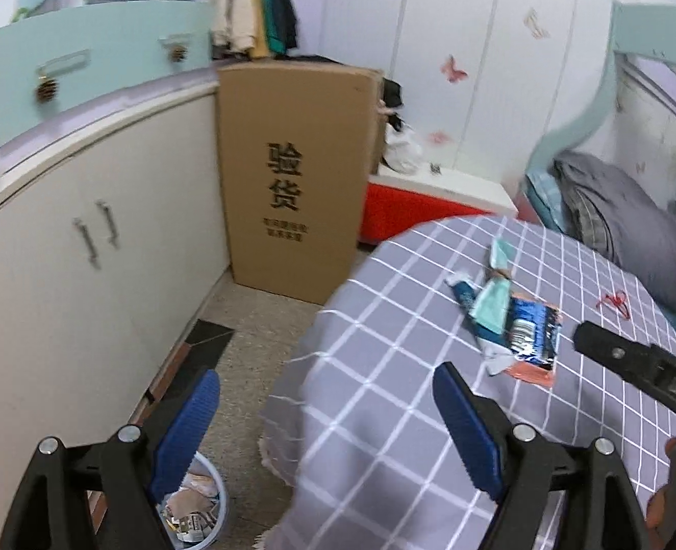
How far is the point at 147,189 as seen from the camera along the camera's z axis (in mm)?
632

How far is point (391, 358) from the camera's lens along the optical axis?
0.704ft

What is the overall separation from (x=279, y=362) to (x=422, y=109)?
1.265 m

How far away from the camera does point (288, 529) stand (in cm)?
13.9

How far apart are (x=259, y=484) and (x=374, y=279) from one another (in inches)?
28.81

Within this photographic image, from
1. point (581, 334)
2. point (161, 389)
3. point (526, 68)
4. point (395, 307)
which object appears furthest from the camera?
point (526, 68)

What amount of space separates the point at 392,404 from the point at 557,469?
138 mm

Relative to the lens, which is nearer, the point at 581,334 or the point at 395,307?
the point at 581,334

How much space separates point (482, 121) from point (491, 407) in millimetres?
1557

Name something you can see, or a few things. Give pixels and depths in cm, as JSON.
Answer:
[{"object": "bin", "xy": [200, 515], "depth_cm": 52.9}, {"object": "wrappers", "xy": [510, 327], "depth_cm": 22.5}]

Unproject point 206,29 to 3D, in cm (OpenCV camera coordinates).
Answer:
(-39.6, -77.1, 69.0)

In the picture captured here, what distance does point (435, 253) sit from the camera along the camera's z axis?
31.8 cm

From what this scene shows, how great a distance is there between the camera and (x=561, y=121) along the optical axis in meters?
1.120

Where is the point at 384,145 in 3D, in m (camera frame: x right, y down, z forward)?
(0.200, -0.544, 1.229)

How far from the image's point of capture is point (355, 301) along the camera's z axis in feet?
0.832

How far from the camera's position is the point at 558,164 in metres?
1.169

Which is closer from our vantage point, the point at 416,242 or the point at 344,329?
the point at 344,329

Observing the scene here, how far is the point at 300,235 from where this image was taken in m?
1.026
